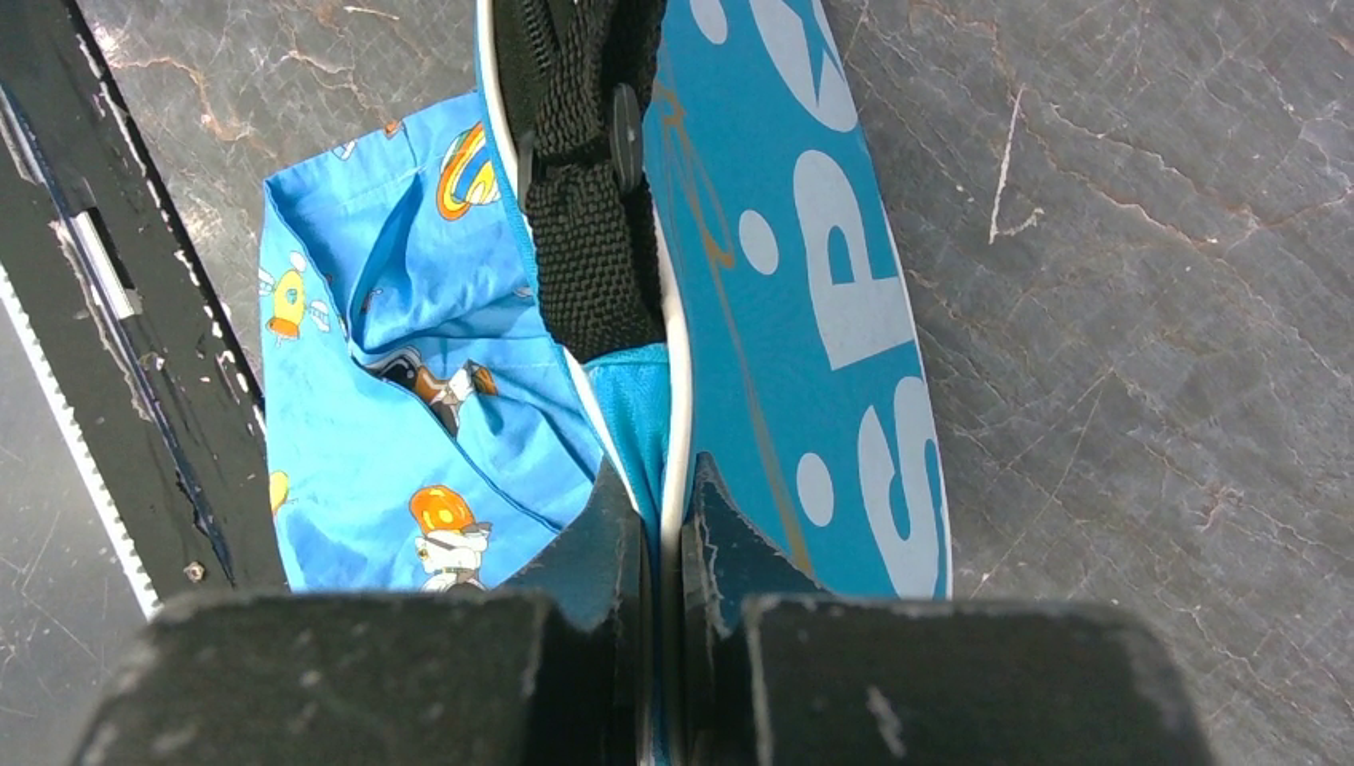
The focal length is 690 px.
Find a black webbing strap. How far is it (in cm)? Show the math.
Position in the image: (580, 184)
Edges: (519, 181), (645, 181)
Size in the image = 645 - 519 = 126 px
Real size ≈ 1.9 cm
Distance = focal length * real size / size in the image = 690 * 1.9 / 126 = 10.4 cm
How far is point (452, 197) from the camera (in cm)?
34.0
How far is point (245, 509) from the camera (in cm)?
38.6
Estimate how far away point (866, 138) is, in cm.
31.3
